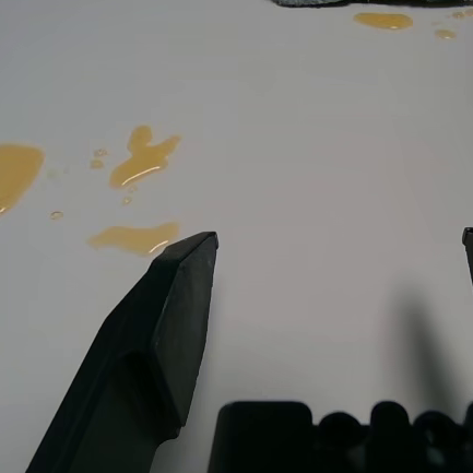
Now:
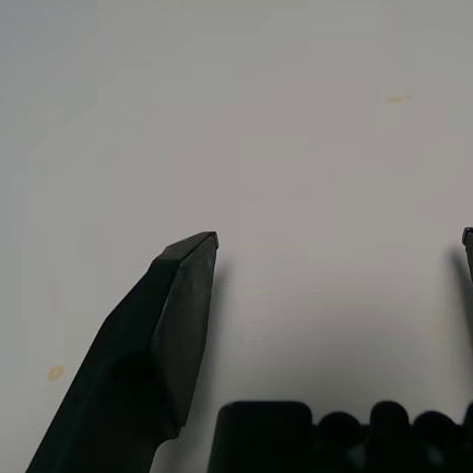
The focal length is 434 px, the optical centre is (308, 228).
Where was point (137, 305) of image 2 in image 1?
on the gripper
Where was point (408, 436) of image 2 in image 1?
on the gripper
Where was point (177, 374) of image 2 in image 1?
on the gripper
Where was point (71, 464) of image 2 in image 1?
on the gripper
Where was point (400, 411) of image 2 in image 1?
on the gripper
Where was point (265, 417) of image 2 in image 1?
on the gripper
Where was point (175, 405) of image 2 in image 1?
on the gripper
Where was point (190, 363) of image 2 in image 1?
on the gripper
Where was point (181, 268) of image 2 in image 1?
on the gripper
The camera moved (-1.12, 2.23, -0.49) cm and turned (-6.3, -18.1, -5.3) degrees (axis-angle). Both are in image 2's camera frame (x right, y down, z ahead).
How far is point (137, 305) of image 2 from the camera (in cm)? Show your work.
In image 1: it moves with the camera, so can't triangulate
Estimated depth ≈ 8.5 cm
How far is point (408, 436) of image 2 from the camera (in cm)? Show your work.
In image 1: it moves with the camera, so can't triangulate
Estimated depth ≈ 6.1 cm
